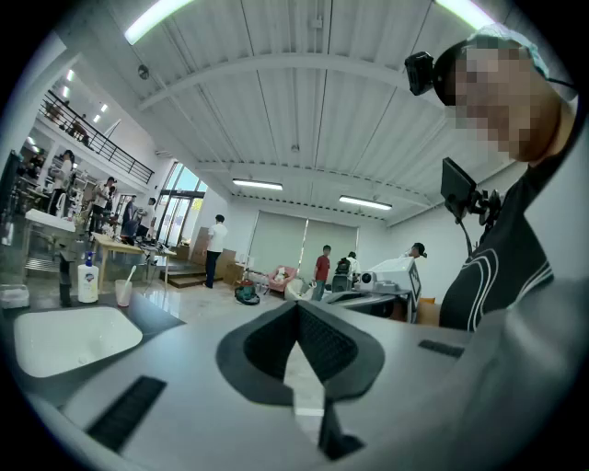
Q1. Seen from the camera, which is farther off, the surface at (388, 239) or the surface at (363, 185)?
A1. the surface at (388, 239)

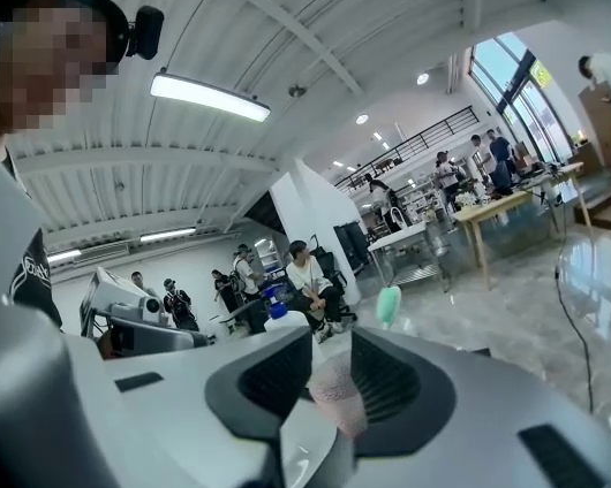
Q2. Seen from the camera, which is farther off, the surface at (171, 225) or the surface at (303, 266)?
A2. the surface at (171, 225)

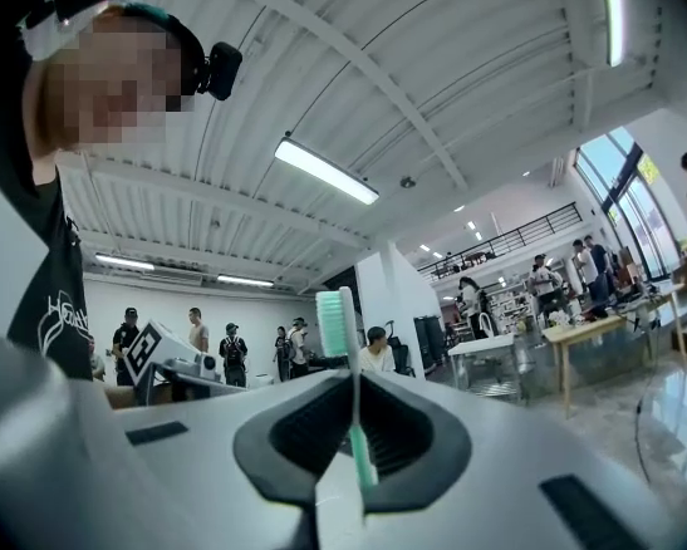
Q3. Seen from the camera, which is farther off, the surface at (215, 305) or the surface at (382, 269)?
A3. the surface at (215, 305)

